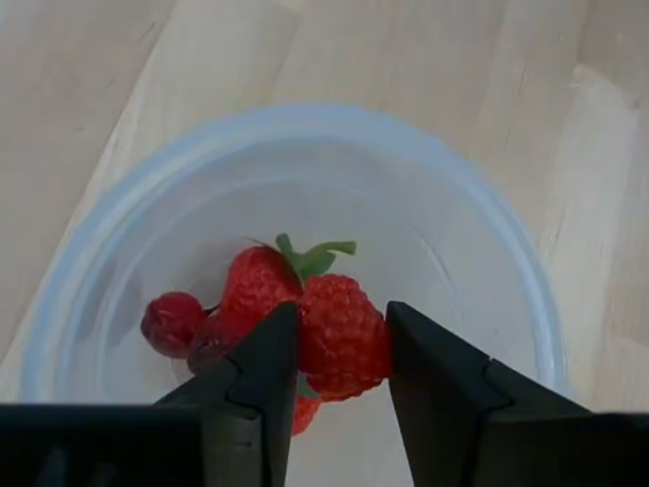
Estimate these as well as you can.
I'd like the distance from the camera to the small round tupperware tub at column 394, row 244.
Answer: Approx. 18.4cm.
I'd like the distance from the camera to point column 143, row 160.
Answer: Approx. 15.4cm.
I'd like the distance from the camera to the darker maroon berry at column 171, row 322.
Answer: Approx. 13.0cm.
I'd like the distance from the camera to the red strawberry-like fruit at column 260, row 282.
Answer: Approx. 12.7cm.
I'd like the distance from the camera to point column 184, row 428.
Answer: Approx. 3.4cm.
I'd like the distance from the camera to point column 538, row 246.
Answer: Approx. 21.1cm.
